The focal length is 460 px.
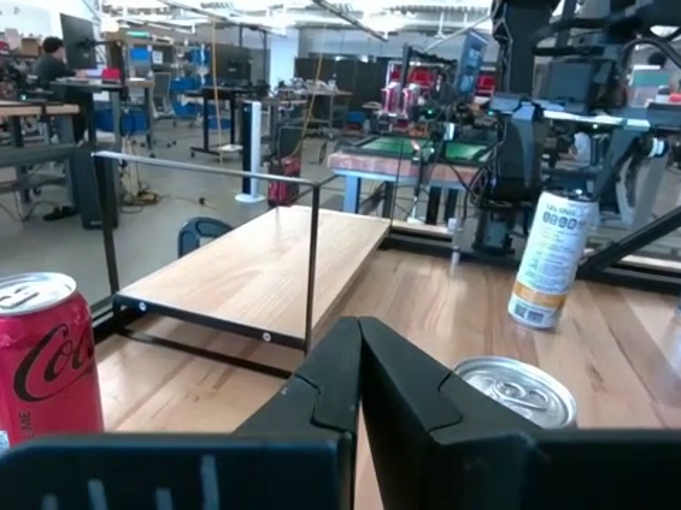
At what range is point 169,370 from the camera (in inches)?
15.85

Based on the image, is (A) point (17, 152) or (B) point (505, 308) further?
(A) point (17, 152)

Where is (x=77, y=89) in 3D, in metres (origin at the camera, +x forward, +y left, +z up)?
(3.445, 2.040, 1.280)

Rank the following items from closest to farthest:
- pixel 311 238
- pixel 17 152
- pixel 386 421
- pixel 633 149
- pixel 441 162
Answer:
1. pixel 386 421
2. pixel 311 238
3. pixel 633 149
4. pixel 441 162
5. pixel 17 152

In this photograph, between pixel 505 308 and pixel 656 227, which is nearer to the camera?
pixel 505 308

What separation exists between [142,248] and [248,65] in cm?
246.3

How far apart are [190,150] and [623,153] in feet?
15.26

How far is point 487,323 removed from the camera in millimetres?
545

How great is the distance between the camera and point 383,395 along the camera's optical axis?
0.265ft

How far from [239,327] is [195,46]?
16.187 ft

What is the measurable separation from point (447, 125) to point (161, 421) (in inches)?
71.59

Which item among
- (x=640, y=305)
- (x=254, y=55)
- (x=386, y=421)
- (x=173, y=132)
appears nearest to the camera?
(x=386, y=421)

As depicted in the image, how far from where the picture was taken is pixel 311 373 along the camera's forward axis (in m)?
0.07

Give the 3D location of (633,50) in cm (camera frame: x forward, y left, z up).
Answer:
(45.3, -28.1, 19.7)

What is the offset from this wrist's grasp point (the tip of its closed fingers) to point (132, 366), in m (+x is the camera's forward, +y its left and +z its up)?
(0.292, 0.192, -0.080)

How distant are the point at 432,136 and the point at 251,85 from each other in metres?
3.03

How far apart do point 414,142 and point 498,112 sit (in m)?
1.65

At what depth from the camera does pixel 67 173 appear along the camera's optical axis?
3.37m

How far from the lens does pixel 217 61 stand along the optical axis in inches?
179.79

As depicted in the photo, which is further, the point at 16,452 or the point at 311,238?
the point at 311,238

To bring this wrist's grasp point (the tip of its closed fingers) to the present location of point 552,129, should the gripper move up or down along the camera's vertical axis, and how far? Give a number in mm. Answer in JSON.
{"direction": "up", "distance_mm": 163}

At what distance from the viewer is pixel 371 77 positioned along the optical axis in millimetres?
4394

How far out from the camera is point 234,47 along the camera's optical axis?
4.51 metres

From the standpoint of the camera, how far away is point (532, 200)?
0.69 m

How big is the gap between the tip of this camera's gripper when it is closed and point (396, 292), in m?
0.50

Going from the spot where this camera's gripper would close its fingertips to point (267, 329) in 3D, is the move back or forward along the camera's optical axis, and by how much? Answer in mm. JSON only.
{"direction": "forward", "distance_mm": 287}

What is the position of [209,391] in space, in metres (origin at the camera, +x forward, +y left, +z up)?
(0.380, 0.111, -0.115)
